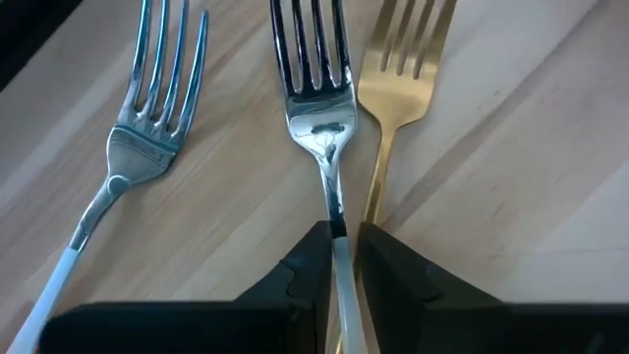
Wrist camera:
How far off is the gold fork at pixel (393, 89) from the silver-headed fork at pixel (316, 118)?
1 inch.
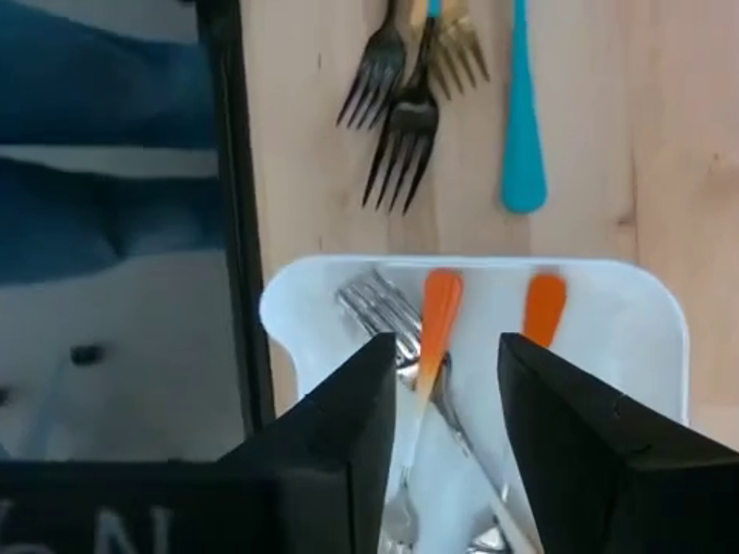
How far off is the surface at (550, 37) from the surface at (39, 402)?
66 inches.
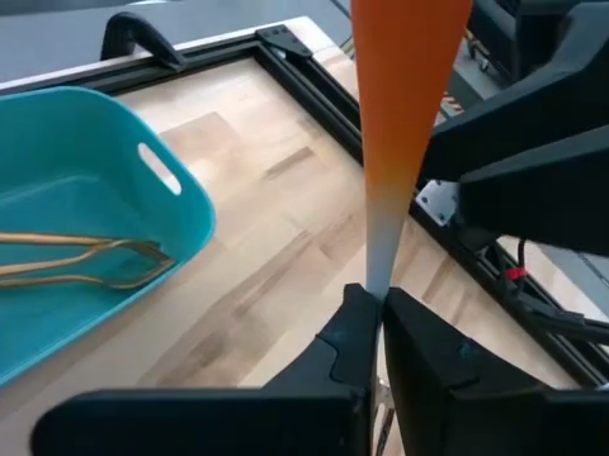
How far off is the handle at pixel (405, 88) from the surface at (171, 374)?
11 inches.
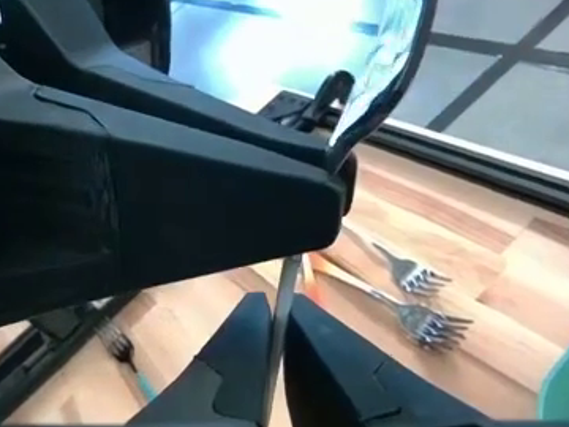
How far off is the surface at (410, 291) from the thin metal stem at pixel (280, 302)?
14 inches.
